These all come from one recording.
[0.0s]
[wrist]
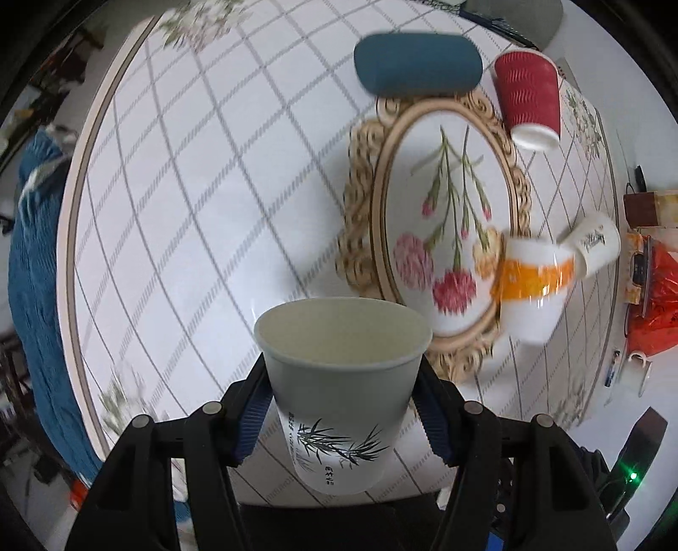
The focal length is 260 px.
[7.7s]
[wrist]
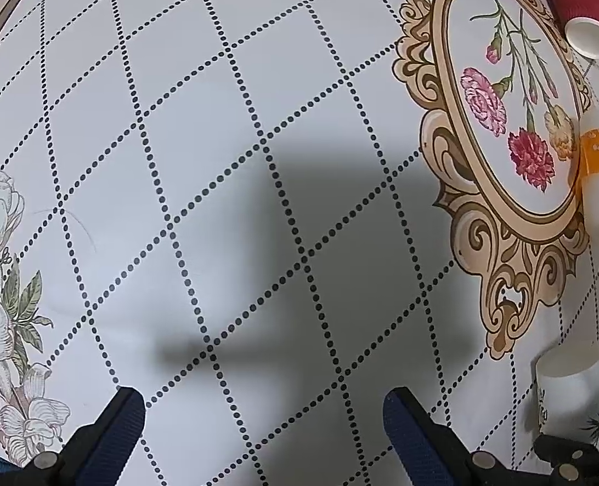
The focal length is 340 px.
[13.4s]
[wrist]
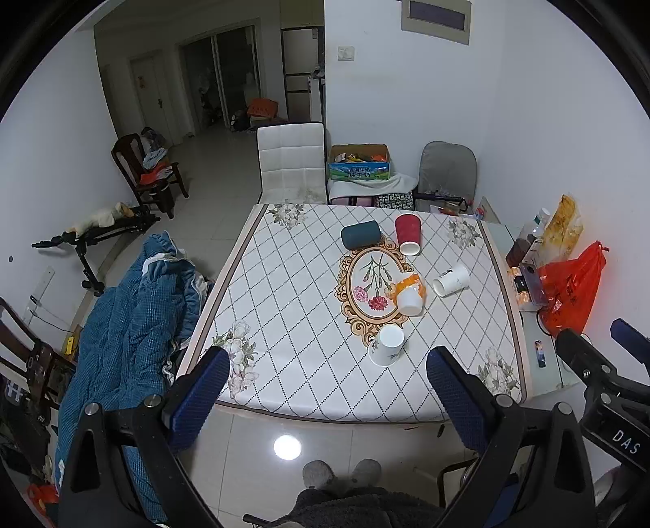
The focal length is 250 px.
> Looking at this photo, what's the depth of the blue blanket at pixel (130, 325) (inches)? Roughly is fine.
Its depth is about 33 inches.
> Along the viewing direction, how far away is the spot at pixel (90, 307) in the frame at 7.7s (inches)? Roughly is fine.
It's about 6 inches away.
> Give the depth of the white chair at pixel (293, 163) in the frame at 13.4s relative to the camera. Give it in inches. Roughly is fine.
Somewhere near 53 inches.
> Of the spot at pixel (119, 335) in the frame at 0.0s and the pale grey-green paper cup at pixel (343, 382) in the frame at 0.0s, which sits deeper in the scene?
Probably the spot at pixel (119, 335) in the frame at 0.0s.
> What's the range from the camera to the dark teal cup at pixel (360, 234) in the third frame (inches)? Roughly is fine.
Roughly 28 inches from the viewpoint.
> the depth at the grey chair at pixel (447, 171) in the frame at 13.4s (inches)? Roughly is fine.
About 52 inches from the camera.
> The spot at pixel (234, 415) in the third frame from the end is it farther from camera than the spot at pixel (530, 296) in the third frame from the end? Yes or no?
No.
